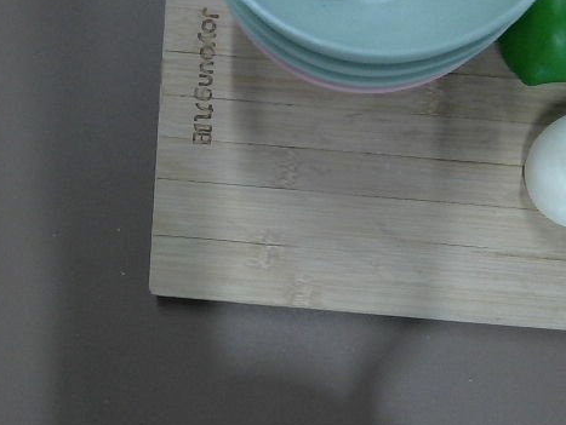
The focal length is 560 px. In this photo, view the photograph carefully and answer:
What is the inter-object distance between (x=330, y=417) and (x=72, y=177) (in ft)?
0.650

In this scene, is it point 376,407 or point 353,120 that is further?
point 376,407

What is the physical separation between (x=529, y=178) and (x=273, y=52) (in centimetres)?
14.7

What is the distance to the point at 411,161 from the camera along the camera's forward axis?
29.5 cm

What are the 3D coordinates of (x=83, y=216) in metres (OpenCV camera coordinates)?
(-0.112, 0.002, 0.317)

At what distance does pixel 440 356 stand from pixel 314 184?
119 millimetres

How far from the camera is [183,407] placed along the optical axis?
324mm

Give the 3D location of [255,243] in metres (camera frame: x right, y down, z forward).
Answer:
(-0.015, 0.017, 0.304)

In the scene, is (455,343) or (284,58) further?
(455,343)

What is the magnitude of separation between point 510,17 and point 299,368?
21.4cm

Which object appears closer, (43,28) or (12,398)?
(43,28)

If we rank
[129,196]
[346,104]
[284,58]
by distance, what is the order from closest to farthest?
1. [284,58]
2. [346,104]
3. [129,196]

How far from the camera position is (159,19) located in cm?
30.3

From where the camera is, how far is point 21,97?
0.313 metres

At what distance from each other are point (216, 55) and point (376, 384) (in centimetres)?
20.0

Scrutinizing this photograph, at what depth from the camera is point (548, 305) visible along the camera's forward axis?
0.981 ft

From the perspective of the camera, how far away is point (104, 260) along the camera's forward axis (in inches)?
12.56

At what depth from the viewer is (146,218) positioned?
314mm

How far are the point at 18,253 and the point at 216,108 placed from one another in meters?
0.142

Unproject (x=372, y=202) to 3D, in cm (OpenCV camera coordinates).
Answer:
(4.8, -0.5, 29.8)

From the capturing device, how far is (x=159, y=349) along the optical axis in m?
0.322

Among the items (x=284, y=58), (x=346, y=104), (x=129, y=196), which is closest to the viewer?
(x=284, y=58)

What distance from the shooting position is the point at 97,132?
0.312 m
